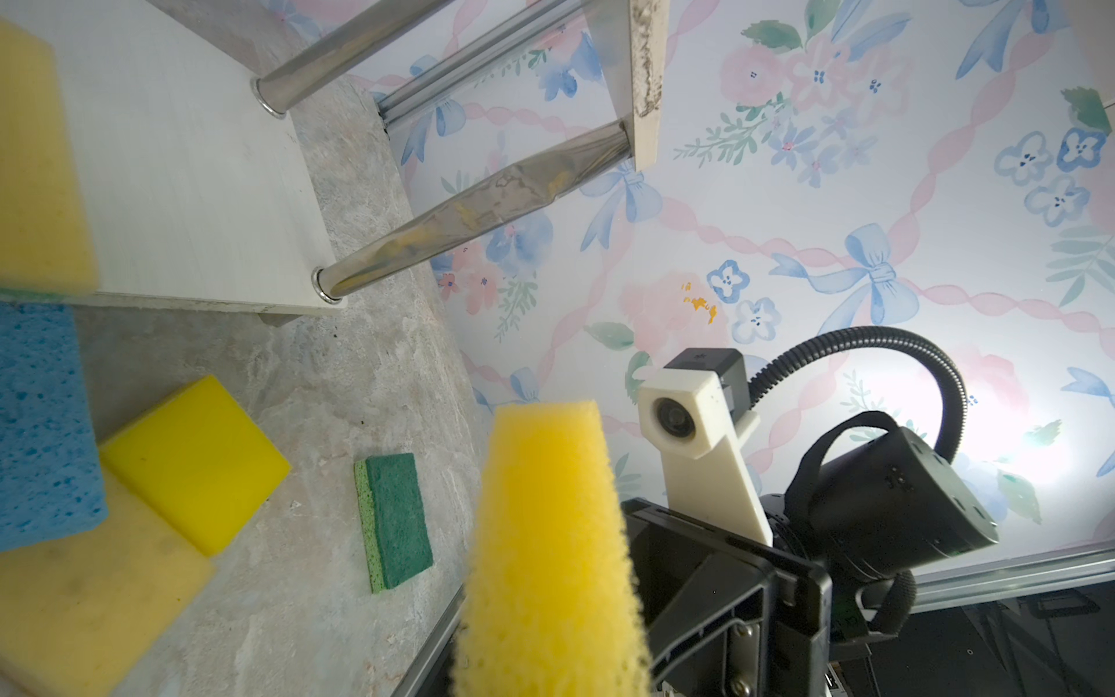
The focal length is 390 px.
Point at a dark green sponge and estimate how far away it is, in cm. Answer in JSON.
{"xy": [392, 516], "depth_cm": 38.7}
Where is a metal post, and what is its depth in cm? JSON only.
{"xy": [528, 184], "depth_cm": 28.4}
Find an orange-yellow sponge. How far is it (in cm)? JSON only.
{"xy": [551, 637], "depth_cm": 6.7}
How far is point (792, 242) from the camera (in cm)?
60.7
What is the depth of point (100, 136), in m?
0.212
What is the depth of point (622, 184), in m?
0.666
